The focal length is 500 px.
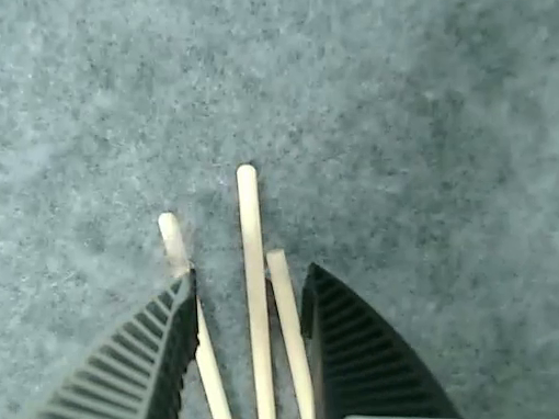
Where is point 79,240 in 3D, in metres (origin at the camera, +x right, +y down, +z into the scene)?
(-0.058, 0.009, 0.140)

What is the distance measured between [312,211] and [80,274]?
0.234 ft

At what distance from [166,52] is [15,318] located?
0.091 meters

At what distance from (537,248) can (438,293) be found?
32mm

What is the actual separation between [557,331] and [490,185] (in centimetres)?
5.4

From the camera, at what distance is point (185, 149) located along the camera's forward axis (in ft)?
0.454

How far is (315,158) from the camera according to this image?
0.144m

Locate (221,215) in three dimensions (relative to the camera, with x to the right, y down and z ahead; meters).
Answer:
(-0.017, 0.002, 0.144)

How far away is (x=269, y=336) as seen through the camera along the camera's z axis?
15.1 centimetres

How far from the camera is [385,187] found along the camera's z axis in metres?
0.148

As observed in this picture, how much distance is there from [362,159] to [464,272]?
0.159 feet

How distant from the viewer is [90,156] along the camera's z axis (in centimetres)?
13.4

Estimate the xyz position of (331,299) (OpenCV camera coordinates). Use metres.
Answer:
(0.012, 0.021, 0.116)

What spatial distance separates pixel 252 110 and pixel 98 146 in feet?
0.143

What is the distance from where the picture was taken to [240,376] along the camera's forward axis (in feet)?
0.510

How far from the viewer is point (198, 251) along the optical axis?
0.145 metres

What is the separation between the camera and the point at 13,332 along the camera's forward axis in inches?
5.76

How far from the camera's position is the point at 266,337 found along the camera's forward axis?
0.151 m
